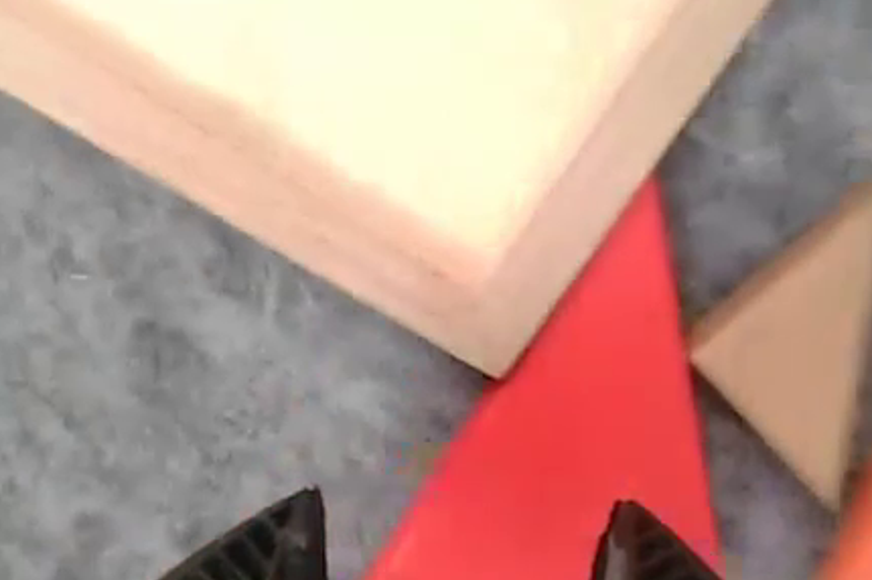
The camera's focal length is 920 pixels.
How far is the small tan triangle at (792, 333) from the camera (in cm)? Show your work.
True size ~ 2.4 cm
Edge pixels: (703, 318), (867, 347)
Apparent size = sqrt((867 - 703)**2 + (347 - 318)**2) = 167 px
Distance from the camera = focal length * true size / apparent size = 920 * 2.4 / 167 = 13.2 cm
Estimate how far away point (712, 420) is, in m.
0.147
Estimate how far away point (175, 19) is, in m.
0.124
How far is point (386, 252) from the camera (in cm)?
12.8
